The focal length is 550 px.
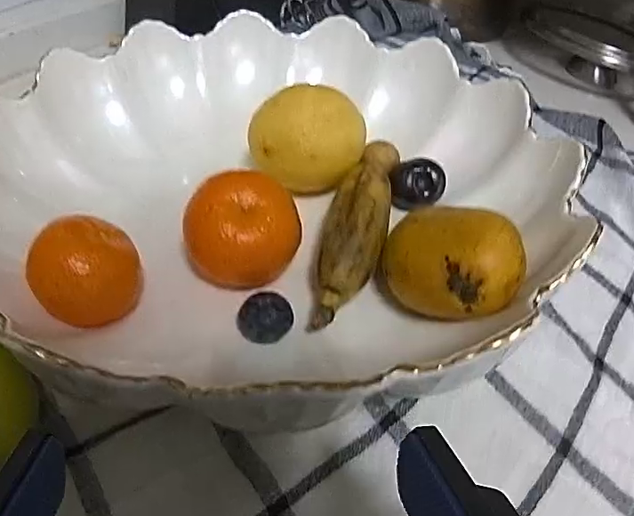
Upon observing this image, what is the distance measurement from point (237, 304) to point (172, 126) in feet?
0.466

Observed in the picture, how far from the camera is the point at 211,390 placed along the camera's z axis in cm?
12.5

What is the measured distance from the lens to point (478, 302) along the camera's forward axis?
0.182m

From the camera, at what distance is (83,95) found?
0.283 metres

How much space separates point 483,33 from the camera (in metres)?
0.521

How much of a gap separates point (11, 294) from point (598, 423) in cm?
23.8

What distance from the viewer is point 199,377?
0.194 m

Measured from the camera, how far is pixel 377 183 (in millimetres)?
247

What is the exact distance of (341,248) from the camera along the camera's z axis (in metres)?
0.212

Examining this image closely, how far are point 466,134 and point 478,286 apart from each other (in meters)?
0.133

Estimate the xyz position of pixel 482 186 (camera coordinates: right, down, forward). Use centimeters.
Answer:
(8.4, -3.6, 26.8)

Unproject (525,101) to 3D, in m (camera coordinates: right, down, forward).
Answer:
(0.108, -0.079, 0.258)

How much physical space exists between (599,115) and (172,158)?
366 mm

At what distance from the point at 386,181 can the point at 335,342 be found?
0.284 feet

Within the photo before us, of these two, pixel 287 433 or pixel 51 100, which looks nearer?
pixel 287 433

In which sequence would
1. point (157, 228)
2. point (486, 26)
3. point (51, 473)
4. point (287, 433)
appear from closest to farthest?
point (51, 473), point (287, 433), point (157, 228), point (486, 26)

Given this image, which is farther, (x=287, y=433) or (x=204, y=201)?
(x=204, y=201)

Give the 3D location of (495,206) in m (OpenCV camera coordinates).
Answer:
(0.086, -0.025, 0.254)

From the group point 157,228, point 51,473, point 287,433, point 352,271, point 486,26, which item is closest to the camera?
point 51,473

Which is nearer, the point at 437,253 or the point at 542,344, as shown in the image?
the point at 437,253

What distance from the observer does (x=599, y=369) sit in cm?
21.8

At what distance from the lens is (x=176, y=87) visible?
314 mm

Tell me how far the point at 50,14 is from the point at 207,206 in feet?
1.176
